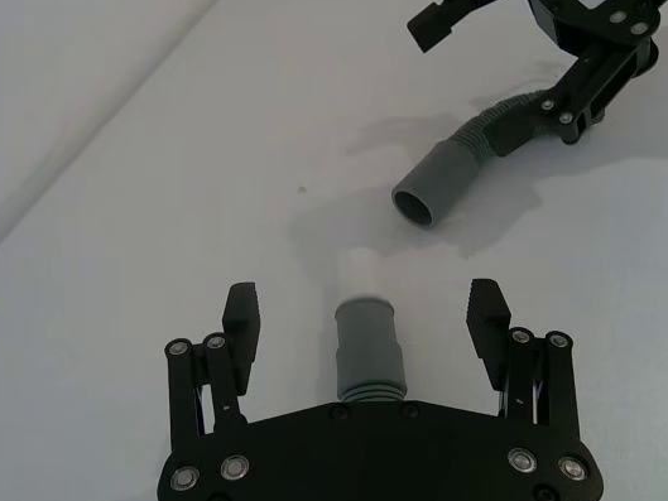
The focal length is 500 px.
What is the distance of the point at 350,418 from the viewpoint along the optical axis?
0.358ft

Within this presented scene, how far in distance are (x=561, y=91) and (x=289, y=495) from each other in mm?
168

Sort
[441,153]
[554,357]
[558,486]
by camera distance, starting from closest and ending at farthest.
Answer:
[558,486], [554,357], [441,153]

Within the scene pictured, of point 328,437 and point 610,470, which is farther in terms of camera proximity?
point 610,470

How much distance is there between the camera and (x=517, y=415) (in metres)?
0.121

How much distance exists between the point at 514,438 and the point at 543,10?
165mm

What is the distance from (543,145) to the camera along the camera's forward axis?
0.906ft

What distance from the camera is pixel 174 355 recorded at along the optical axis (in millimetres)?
145

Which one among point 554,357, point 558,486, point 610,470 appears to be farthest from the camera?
point 610,470

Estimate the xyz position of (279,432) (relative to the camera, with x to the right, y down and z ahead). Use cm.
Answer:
(-1.2, 3.9, 10.7)

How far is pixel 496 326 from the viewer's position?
0.150m

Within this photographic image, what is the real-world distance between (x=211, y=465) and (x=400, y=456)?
0.126ft

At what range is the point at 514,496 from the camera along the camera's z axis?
0.092 m

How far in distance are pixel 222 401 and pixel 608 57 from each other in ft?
0.573

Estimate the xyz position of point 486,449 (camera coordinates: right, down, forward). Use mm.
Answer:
(31, 41, 101)

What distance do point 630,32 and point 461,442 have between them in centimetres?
15.6

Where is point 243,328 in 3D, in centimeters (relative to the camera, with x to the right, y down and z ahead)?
(-2.8, 2.4, 15.4)

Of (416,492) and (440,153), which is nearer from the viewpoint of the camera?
(416,492)

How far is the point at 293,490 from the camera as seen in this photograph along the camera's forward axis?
9.6 centimetres

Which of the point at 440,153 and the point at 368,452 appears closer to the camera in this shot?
the point at 368,452

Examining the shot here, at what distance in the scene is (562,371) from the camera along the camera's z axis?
0.429ft

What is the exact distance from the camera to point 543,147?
0.904ft
